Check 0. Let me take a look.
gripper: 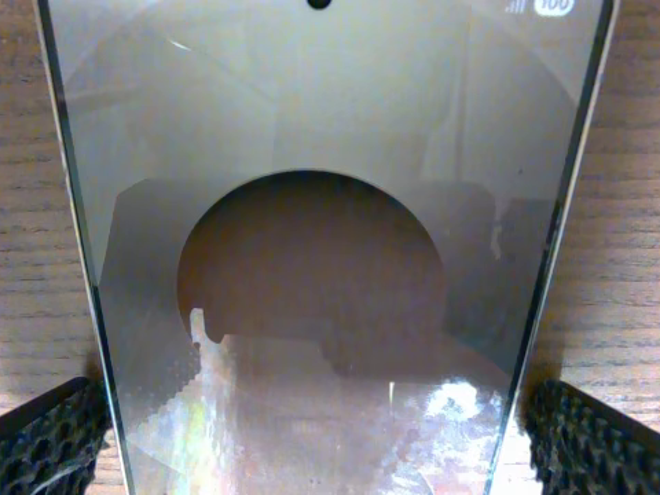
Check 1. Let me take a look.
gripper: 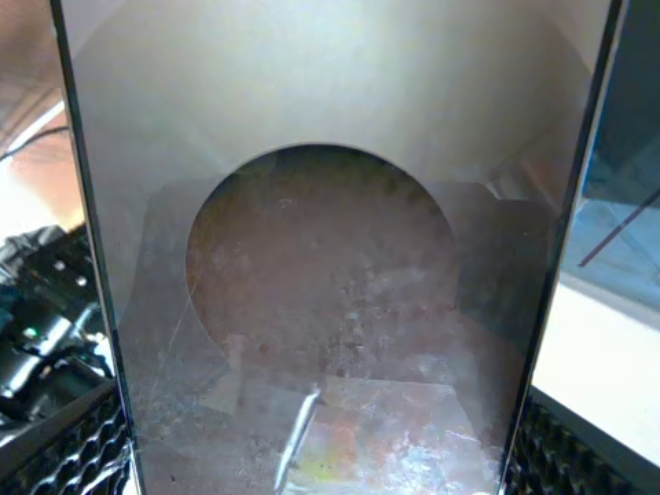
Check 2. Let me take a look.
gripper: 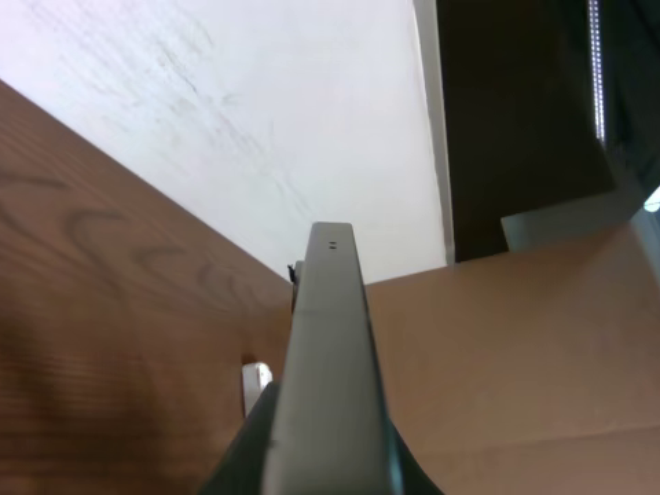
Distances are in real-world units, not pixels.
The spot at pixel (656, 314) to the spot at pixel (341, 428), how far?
about 1.071 m
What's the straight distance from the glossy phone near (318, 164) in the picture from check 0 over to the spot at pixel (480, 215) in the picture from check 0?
about 0.026 m
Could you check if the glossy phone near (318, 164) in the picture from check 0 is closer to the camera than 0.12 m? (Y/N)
Y
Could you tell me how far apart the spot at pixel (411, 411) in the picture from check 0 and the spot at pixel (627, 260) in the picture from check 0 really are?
about 0.049 m
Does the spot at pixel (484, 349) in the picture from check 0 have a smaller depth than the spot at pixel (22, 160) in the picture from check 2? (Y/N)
Y
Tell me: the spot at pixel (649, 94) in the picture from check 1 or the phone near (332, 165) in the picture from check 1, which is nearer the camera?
the phone near (332, 165) in the picture from check 1
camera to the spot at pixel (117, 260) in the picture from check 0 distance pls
about 0.074 m
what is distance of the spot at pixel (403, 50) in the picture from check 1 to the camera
about 0.063 m
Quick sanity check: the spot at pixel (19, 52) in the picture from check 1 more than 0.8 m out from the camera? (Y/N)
N
